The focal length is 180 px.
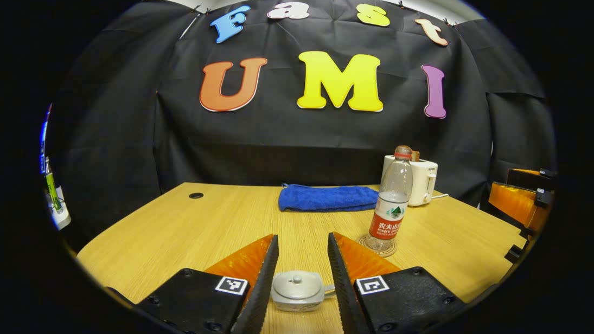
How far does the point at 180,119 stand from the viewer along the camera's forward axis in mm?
622

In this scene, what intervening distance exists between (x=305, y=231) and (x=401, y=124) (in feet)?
1.955

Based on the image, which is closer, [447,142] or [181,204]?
[181,204]

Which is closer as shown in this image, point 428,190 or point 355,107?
point 428,190

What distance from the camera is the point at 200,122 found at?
2.067ft

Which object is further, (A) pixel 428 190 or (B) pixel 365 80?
(B) pixel 365 80

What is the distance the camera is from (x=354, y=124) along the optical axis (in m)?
0.619

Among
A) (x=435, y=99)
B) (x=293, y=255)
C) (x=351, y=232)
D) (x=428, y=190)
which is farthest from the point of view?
(x=435, y=99)

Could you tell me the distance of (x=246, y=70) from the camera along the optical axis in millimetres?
616

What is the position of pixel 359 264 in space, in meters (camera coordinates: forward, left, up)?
(0.088, -0.039, -0.070)

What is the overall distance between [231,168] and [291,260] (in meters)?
0.506

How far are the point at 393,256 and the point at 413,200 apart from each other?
11.11 inches

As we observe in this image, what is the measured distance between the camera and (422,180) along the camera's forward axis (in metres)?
0.426

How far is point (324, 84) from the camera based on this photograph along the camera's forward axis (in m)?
0.601

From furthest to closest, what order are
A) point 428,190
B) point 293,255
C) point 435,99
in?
1. point 435,99
2. point 428,190
3. point 293,255

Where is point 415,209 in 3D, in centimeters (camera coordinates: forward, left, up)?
(44.2, -37.2, -15.5)

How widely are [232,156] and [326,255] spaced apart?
21.09 inches

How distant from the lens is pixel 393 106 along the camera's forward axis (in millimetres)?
595

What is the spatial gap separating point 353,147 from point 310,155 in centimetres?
17.3

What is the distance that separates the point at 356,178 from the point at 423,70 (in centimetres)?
68.5

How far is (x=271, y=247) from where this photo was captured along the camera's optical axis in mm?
118

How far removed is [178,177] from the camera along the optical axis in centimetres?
68.5

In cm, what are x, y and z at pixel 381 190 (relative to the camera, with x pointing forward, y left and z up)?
(27.1, -14.4, -4.7)
